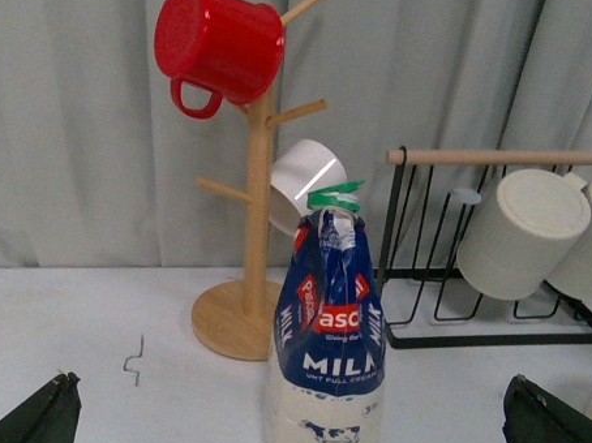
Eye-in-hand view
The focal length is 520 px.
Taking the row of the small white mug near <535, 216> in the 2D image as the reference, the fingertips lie below it.
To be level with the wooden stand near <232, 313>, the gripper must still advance 14 inches.
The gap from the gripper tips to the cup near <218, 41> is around 12 inches.
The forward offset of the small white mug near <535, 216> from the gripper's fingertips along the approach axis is 12 inches.
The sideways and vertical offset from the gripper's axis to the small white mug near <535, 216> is 9 inches to the right and 4 inches down.
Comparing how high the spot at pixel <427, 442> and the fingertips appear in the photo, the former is lower.
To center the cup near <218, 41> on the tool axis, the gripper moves 1 inch to the left and 1 inch up.
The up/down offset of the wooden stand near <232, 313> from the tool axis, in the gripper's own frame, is 9 inches down.
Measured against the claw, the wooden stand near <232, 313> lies left.
